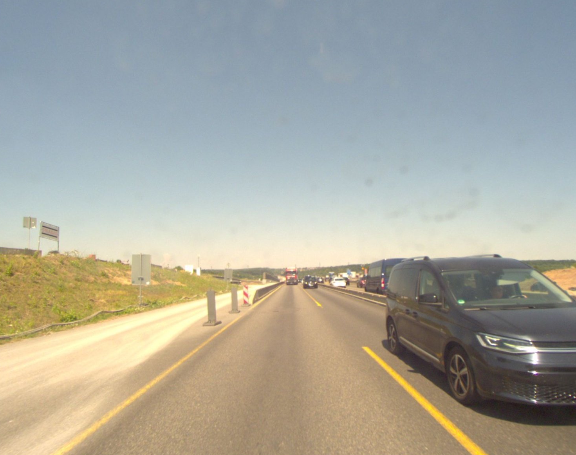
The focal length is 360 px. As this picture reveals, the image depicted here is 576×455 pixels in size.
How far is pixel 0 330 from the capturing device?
1277cm

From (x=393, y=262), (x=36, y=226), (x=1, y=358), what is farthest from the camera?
(x=36, y=226)

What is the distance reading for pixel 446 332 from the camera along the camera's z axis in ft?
15.7

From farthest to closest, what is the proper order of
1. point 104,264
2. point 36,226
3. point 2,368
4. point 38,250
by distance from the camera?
1. point 104,264
2. point 38,250
3. point 36,226
4. point 2,368

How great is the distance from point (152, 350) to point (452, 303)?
6.92 meters

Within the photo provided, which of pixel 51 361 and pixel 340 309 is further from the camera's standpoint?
pixel 340 309

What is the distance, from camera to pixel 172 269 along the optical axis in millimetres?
52356

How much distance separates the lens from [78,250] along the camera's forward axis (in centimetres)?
3376

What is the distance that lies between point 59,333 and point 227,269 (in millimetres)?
43899

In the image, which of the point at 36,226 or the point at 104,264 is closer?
the point at 36,226

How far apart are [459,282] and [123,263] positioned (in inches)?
1539

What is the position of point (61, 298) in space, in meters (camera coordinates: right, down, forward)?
(-12.39, 3.98, 19.32)

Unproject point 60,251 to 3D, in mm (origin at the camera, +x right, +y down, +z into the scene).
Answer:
(-16706, 1912, 26560)

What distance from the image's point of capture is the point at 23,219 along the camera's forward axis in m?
24.6

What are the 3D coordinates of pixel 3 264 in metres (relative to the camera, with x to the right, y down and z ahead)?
(-15.42, 2.11, 19.48)

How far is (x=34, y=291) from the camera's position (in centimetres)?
1847

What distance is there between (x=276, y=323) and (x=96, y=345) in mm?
5878

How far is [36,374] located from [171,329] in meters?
5.58

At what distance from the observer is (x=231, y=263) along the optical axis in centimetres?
5646

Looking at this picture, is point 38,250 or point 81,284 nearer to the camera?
point 81,284

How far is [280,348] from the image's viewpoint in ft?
26.8

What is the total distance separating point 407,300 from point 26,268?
22.1 m

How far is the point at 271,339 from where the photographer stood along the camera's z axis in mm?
9313
